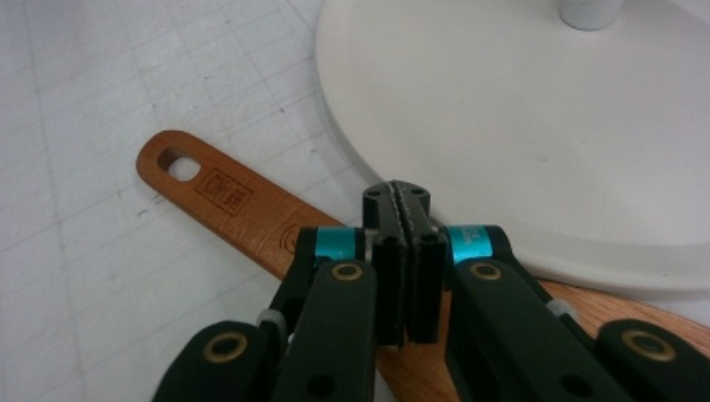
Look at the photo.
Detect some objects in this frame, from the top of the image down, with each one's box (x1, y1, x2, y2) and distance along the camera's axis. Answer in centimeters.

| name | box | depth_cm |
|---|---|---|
| white round plate | [316, 0, 710, 300] | 11.2 |
| brown wooden spatula | [136, 131, 710, 402] | 11.9 |

